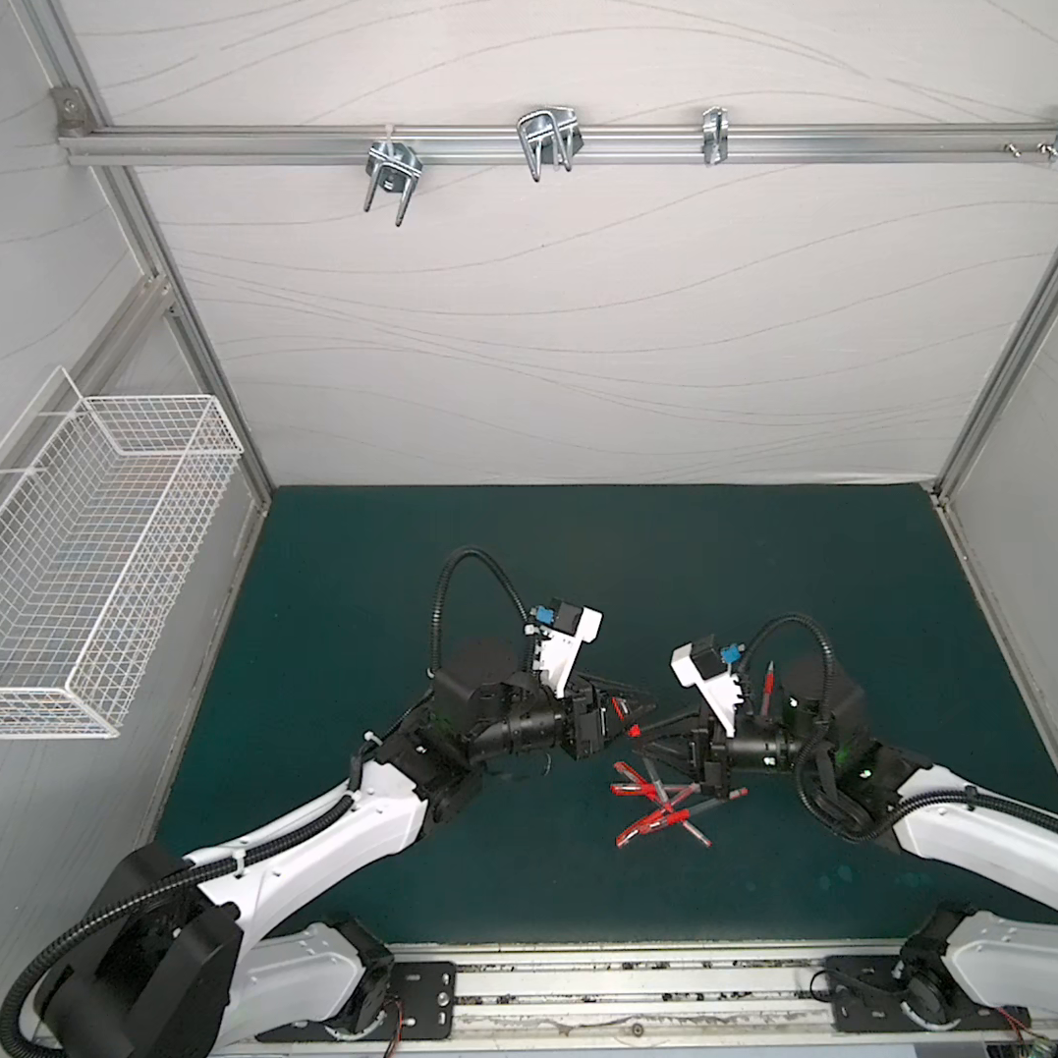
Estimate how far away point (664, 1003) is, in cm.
76.7
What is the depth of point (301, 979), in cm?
56.5
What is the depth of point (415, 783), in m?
0.59
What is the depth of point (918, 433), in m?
1.19
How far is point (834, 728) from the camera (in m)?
0.62
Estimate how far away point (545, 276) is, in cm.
95.3
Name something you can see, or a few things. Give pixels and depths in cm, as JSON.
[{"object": "white wire basket", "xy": [34, 608], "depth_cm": 69.0}, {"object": "aluminium base rail", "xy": [529, 1002], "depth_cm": 76.3}]
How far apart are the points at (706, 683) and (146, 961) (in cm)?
47.7
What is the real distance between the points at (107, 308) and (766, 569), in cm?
97.0
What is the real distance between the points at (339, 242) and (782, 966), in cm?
101.8
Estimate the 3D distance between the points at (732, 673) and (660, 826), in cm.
27.8
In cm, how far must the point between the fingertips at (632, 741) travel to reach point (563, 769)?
8.4
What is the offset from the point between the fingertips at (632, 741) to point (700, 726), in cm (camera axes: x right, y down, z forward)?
6.4, -2.7, -4.8
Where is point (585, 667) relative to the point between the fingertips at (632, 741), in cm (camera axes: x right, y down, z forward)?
-4.9, -8.6, -5.5
